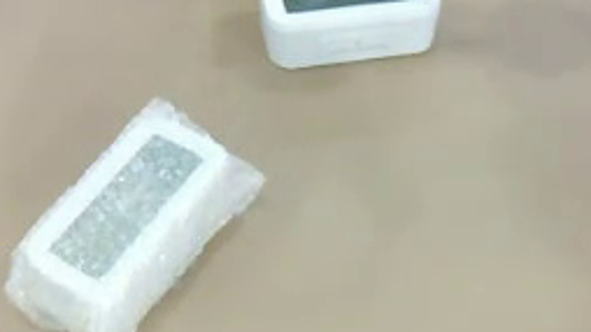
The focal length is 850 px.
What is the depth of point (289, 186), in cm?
58.8
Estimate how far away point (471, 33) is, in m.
0.683
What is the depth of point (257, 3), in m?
0.692
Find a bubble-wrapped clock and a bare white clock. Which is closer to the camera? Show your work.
Bubble-wrapped clock: at (131, 231), depth ≈ 49.7 cm
Bare white clock: at (350, 10), depth ≈ 62.6 cm
Depths: 49.7 < 62.6
Closer: bubble-wrapped clock
